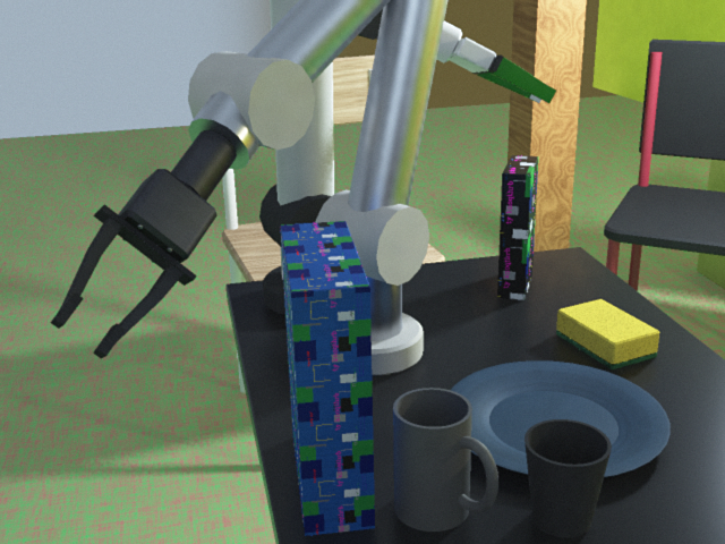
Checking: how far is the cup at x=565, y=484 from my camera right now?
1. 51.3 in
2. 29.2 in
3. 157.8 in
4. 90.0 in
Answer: 2. 29.2 in
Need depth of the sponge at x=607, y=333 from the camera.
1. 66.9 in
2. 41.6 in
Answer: 2. 41.6 in
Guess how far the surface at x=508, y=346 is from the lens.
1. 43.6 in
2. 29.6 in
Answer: 1. 43.6 in
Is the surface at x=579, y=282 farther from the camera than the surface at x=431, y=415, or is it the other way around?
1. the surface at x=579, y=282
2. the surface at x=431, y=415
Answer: 1. the surface at x=579, y=282
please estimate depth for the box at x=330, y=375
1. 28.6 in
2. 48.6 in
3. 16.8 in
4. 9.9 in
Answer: 1. 28.6 in
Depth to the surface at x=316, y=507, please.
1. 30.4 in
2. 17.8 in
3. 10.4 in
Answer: 1. 30.4 in
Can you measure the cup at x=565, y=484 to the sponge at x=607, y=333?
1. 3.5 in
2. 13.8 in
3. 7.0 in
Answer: 2. 13.8 in
